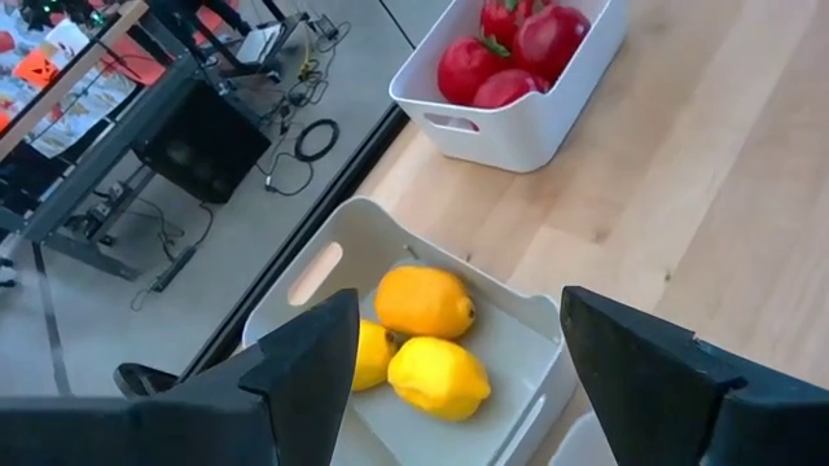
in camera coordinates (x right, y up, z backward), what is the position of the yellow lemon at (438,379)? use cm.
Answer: (1.2, -8.6, -25.3)
